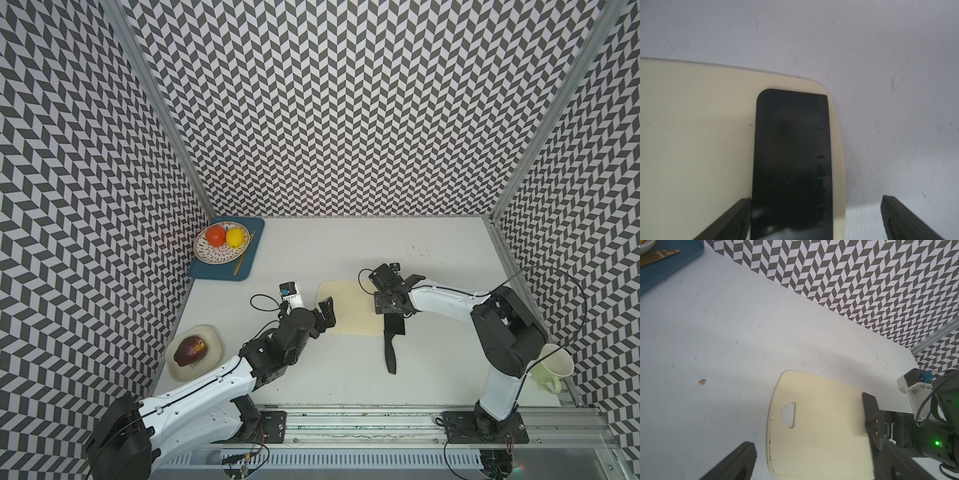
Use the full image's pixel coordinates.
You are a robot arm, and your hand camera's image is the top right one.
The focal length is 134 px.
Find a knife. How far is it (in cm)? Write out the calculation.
Position in the image: (790, 155)
Edge pixels: (753, 164), (832, 165)
Span in the image = sqrt((832 - 753)^2 + (165 - 164)^2) = 79 px
Real span: about 5.9 cm
Depth = focal length * real span / span in the image = 134 * 5.9 / 79 = 10.0 cm
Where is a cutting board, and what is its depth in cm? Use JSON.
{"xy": [678, 134], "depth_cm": 9.7}
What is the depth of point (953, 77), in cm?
14.3
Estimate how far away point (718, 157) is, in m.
0.101
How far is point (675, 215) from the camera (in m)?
0.095
